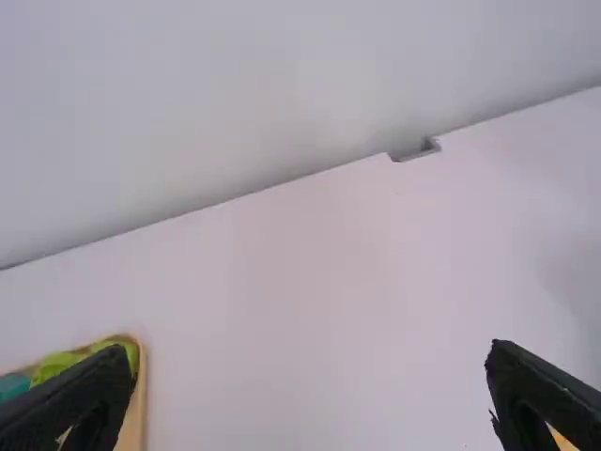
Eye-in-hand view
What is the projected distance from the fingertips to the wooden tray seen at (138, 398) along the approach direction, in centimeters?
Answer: It's 15.1 centimeters.
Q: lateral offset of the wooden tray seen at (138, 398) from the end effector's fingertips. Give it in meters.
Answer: 0.150 meters left or so.
